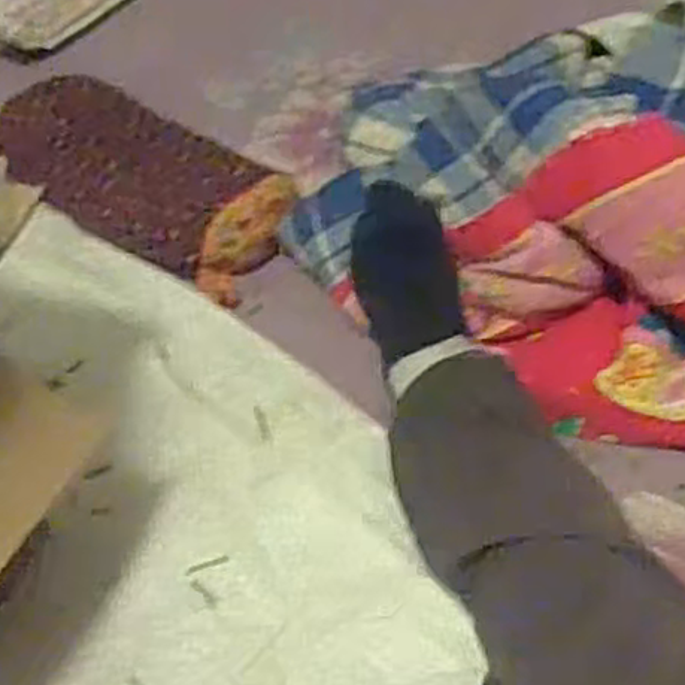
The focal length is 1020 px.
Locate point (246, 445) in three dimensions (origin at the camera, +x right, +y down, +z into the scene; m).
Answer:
(-0.068, 0.073, 0.720)

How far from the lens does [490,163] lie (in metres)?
0.716

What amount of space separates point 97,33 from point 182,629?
742 millimetres

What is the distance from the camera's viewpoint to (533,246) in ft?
2.382

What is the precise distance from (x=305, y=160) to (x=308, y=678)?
52.5 cm

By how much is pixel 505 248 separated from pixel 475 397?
0.407ft

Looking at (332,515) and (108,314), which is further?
(108,314)

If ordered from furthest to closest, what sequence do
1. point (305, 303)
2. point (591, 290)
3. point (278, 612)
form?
point (305, 303) → point (591, 290) → point (278, 612)

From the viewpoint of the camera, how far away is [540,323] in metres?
0.746

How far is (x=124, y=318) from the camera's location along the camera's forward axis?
2.698 feet

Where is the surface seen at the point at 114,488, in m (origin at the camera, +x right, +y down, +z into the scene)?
(-0.157, 0.101, 0.696)

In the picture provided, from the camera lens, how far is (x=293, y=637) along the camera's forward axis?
0.614 meters

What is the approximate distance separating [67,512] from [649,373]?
405 millimetres

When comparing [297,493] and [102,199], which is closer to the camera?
[297,493]

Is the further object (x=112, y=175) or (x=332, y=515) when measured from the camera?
(x=112, y=175)

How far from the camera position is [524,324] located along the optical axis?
2.453 feet

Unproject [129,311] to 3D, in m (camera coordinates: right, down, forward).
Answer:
(-0.172, -0.024, 0.829)

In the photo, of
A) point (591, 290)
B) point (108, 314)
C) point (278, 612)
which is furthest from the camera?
point (108, 314)

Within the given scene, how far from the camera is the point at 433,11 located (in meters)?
1.192

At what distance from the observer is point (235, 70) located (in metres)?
1.112

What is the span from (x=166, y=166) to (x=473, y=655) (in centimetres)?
50.9

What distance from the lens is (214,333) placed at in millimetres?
802

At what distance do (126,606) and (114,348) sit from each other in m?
0.234
